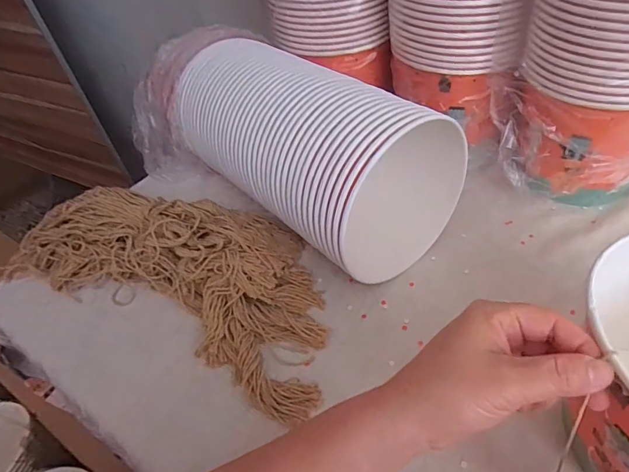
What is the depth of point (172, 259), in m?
0.403
